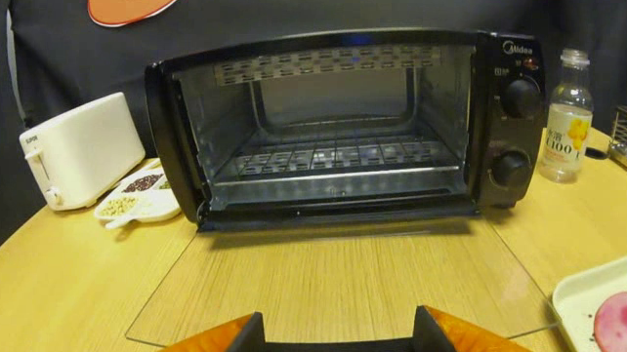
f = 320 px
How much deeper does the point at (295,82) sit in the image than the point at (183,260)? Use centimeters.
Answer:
The gap is 19 cm.
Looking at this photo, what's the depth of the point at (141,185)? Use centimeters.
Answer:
Looks like 39 cm.
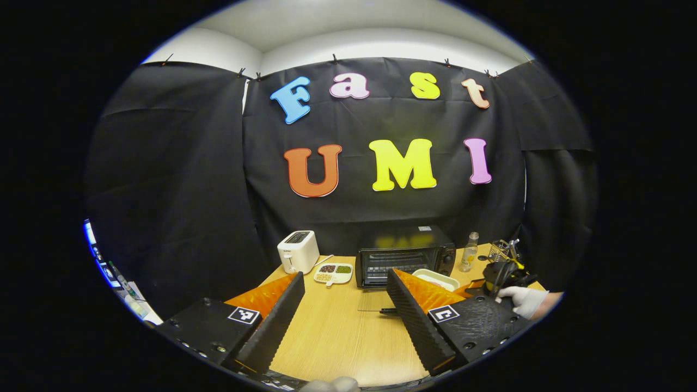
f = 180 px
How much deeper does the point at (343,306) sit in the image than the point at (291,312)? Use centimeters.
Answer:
The gap is 35 cm.
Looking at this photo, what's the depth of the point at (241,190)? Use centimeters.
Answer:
Looks like 75 cm.
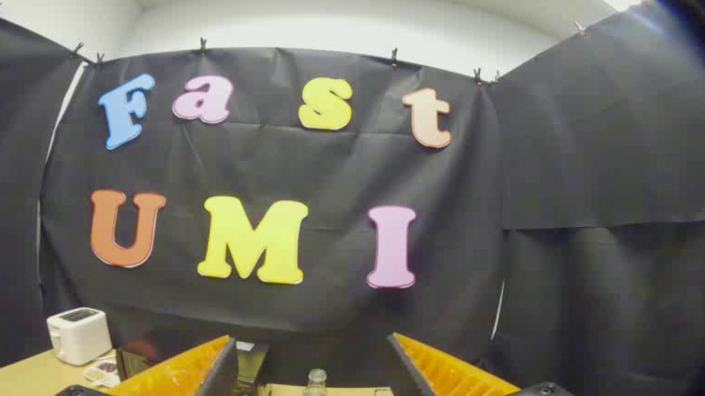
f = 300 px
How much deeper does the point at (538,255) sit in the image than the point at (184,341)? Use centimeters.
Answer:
The gap is 26 cm.
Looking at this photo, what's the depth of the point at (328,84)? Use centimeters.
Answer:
Looks like 111 cm.
